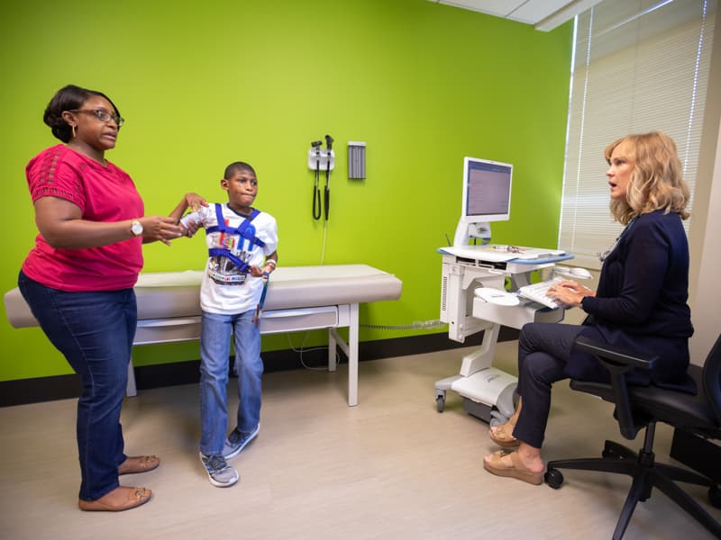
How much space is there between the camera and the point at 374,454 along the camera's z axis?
171 cm

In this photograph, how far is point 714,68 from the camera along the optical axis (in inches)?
87.1

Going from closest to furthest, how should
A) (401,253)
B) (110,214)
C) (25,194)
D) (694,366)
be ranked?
1. (110,214)
2. (694,366)
3. (25,194)
4. (401,253)

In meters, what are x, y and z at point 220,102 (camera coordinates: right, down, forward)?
(-0.80, -0.96, 2.24)

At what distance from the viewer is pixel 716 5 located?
220 centimetres

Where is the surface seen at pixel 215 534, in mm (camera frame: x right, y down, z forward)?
(-473, 865, 1281)

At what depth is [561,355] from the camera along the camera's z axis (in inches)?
56.3

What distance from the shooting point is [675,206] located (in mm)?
1286

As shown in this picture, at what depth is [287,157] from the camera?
2.41 metres

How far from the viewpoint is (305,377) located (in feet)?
8.23

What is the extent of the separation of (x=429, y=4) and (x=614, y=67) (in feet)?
4.55

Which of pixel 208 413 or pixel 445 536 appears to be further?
pixel 208 413

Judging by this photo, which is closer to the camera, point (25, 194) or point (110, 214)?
point (110, 214)

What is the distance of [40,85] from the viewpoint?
1.96 m

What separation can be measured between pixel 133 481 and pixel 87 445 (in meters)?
0.36

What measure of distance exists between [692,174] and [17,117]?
3745mm

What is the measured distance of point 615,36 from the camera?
2.75 m

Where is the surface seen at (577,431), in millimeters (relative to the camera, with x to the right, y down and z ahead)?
(1052, 785, 1901)

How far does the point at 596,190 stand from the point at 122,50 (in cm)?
320

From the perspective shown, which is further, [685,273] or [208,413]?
[208,413]

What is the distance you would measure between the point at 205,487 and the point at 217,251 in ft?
2.99

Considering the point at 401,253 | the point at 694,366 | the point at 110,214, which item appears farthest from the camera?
the point at 401,253

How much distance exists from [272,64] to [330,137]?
0.52 metres
